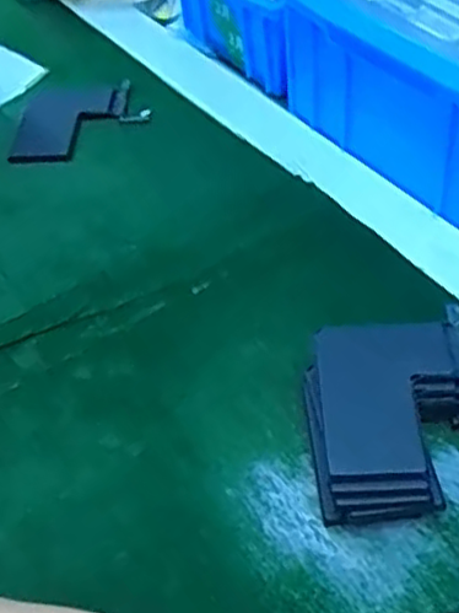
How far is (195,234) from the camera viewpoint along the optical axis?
1.449 feet

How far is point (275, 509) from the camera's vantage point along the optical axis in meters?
0.310

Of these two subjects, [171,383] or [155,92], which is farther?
[155,92]

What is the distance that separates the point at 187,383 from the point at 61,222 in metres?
0.142

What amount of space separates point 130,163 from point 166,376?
0.184 m

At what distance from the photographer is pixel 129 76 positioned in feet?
1.898

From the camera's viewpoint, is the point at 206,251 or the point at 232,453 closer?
the point at 232,453

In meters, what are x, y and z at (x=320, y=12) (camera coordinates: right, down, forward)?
(0.050, -0.156, 0.457)

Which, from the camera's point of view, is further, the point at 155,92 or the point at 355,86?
the point at 155,92

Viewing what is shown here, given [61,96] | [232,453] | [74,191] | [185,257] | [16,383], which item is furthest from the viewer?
[61,96]

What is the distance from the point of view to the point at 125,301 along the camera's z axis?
0.402m

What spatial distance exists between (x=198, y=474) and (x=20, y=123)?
1.012ft

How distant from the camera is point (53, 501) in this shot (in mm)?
317

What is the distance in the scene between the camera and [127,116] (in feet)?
1.773

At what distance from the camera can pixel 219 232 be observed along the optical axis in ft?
1.444

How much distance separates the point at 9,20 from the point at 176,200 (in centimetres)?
27.2

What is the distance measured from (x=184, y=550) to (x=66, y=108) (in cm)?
34.0

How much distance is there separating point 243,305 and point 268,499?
0.379 ft

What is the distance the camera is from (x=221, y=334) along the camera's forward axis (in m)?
0.384

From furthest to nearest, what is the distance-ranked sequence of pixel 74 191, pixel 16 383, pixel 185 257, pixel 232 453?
1. pixel 74 191
2. pixel 185 257
3. pixel 16 383
4. pixel 232 453

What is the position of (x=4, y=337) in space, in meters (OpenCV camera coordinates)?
(-0.108, 0.016, 0.388)

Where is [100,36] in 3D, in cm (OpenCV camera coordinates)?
(-9.6, -19.7, 63.2)

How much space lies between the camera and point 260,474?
32.3 centimetres
